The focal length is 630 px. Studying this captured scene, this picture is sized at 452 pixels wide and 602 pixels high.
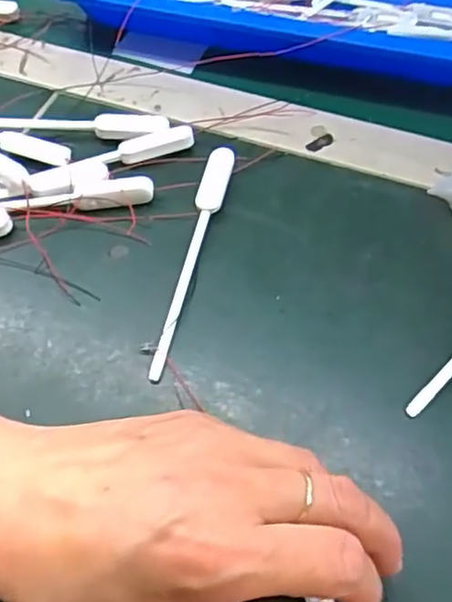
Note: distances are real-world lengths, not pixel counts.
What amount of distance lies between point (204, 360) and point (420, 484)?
0.114 meters

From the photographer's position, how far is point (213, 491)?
7.83 inches

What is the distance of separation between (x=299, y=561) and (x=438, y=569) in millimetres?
100

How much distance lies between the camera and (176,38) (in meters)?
0.438

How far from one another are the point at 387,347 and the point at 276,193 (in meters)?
0.111

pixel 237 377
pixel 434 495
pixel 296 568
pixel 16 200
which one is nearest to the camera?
pixel 296 568

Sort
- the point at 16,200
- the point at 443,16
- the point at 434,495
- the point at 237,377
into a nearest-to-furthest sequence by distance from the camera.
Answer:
1. the point at 434,495
2. the point at 237,377
3. the point at 16,200
4. the point at 443,16

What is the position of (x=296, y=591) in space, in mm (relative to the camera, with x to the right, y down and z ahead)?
(22, 88, 196)

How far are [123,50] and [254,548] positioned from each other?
1.207 feet

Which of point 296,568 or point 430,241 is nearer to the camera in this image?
point 296,568

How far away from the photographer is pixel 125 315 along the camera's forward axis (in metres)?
0.328

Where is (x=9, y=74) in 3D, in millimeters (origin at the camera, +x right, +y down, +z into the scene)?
(-150, -157, 432)

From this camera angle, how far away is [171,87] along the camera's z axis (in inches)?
16.26

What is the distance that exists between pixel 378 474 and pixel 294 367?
0.205 ft

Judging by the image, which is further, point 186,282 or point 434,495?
point 186,282

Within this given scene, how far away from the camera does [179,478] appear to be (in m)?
0.205

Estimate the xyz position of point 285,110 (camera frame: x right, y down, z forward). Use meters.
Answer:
(0.038, -0.122, 0.395)

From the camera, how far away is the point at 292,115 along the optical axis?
1.291ft

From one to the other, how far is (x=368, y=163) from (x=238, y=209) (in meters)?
0.085

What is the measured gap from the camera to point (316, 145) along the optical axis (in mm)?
382

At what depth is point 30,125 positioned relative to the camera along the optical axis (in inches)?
15.21

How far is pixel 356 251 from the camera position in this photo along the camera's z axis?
342 mm
